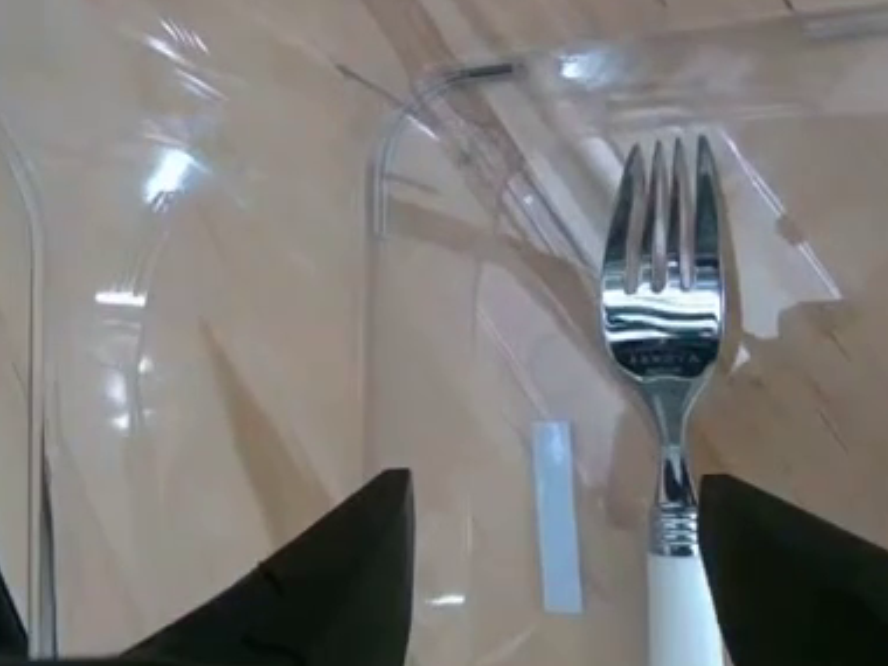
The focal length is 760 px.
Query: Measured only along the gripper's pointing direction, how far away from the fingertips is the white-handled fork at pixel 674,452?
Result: 4.6 cm
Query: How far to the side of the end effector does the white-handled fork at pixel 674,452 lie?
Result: right: 2.4 cm
